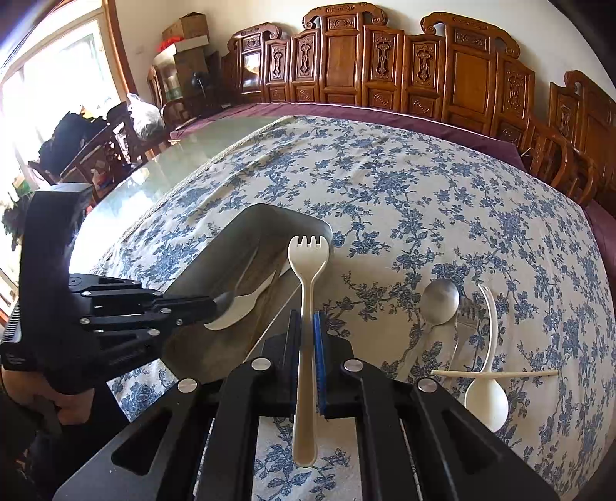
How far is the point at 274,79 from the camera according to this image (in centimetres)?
124.8

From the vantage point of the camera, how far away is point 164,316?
13.8cm

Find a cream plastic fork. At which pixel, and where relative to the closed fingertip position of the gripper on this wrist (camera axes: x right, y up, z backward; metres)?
[308, 265], offset (0.000, 0.033, -0.031)

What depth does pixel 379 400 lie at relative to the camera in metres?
0.061

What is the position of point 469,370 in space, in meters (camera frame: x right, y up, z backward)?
(0.161, -0.110, -0.176)

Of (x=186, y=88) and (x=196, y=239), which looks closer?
(x=196, y=239)

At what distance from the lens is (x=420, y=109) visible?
92.3 centimetres

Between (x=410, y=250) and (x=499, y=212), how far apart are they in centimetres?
21.9

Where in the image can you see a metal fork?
(462,321)

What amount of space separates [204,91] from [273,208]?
1.738 m

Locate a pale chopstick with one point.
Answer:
(496, 374)

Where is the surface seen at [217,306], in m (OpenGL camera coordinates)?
(-0.076, -0.040, -0.190)

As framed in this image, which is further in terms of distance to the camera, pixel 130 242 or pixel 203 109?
pixel 203 109

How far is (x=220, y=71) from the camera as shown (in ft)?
4.576

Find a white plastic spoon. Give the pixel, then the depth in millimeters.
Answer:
(487, 397), 141 millimeters

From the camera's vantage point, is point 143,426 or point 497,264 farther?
point 497,264

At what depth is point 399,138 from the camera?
0.496 metres

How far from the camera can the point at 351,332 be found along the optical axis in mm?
225

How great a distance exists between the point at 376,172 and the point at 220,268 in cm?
31.5

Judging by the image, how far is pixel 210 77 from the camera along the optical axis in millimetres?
1337

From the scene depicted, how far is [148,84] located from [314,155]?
2.034 m
